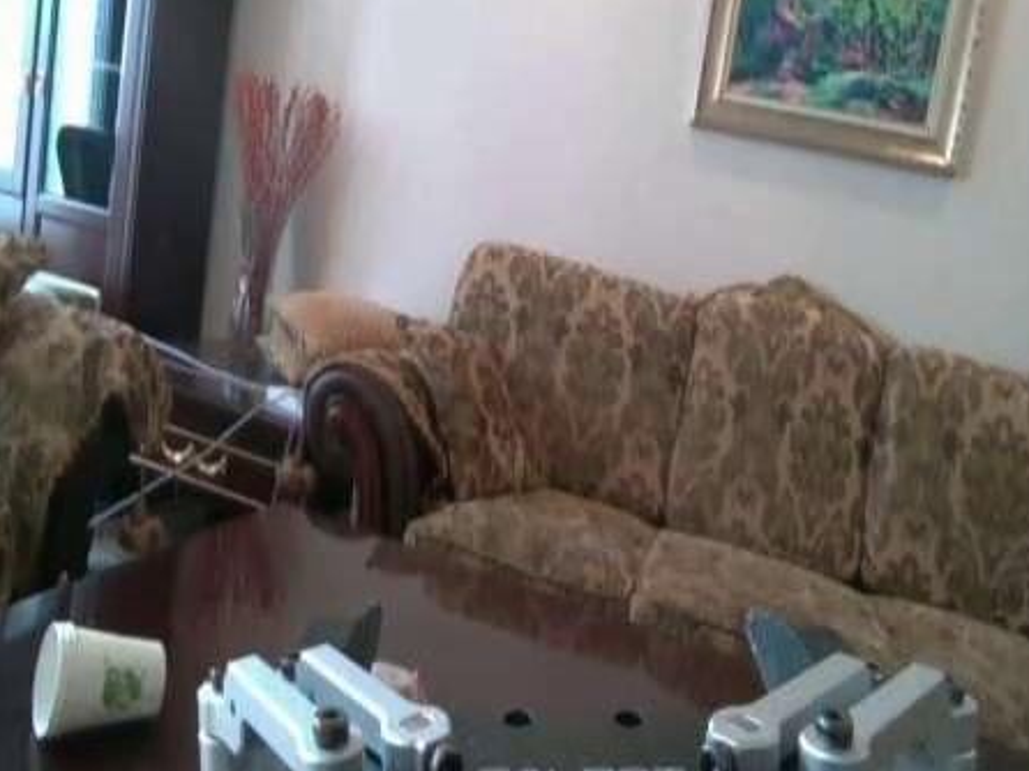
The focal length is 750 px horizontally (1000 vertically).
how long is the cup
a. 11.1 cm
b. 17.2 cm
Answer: a
